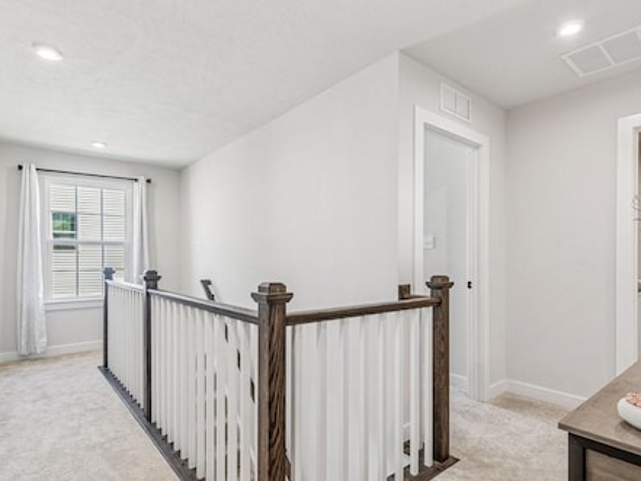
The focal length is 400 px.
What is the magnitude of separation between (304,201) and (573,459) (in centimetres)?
268

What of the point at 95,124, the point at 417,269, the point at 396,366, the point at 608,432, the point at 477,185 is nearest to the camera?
the point at 608,432

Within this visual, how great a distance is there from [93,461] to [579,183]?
146 inches

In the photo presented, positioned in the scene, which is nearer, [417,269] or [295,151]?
[417,269]

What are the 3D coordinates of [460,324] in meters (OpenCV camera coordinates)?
(1.24, 0.75, 3.47)

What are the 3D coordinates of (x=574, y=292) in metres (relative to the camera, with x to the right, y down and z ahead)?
(1.93, 0.40, 2.95)

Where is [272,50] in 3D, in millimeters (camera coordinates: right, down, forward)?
(-297, -1210, 2654)

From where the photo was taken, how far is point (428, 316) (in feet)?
7.43

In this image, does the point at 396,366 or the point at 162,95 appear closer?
the point at 396,366

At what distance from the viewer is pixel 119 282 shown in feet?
12.3

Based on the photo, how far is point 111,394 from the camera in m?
3.52

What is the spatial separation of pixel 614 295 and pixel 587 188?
799mm

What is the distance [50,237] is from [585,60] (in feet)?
19.1

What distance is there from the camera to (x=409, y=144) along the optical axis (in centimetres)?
262

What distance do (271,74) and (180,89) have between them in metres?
0.80

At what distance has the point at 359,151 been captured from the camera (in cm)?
286

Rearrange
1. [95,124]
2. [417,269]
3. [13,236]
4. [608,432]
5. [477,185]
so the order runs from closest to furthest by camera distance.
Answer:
1. [608,432]
2. [417,269]
3. [477,185]
4. [95,124]
5. [13,236]

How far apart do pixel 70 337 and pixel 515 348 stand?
17.0 feet

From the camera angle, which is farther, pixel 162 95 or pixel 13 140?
pixel 13 140

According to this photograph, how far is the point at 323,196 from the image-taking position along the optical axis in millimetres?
3199

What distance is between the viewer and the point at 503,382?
330cm

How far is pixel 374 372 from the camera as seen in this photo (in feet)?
6.58

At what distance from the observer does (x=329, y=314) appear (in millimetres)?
1731
